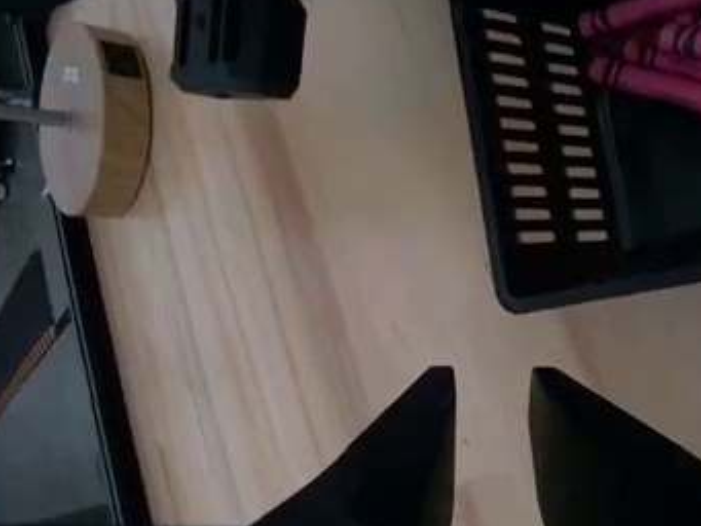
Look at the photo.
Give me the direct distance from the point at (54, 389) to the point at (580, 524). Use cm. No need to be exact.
~373 cm
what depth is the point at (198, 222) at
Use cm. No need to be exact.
~44 cm
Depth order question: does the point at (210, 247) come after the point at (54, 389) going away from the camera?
no
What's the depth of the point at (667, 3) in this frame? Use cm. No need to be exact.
~19 cm
